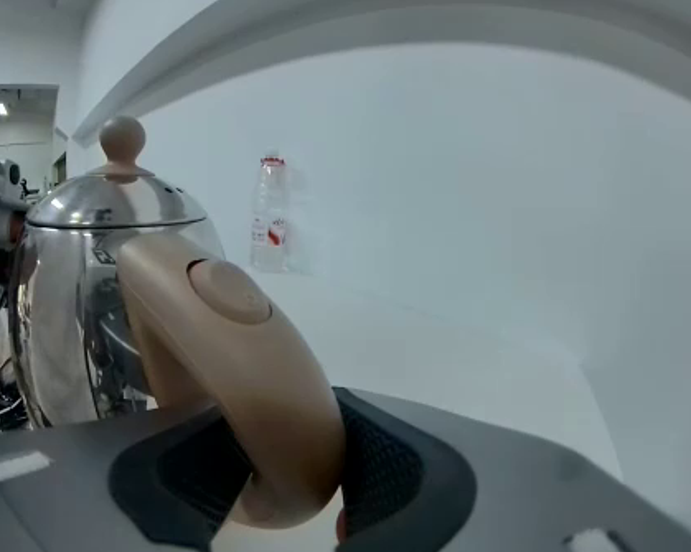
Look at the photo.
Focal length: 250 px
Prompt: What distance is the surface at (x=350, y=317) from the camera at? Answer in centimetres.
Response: 48

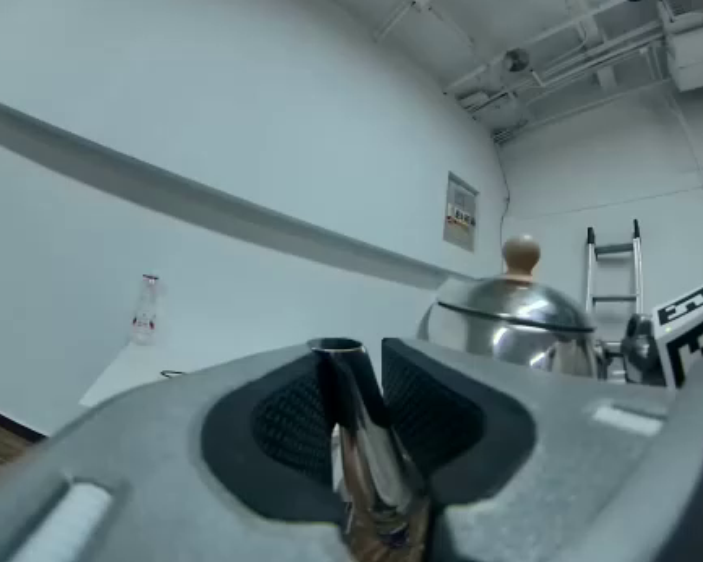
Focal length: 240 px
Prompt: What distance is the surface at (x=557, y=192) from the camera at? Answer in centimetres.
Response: 168

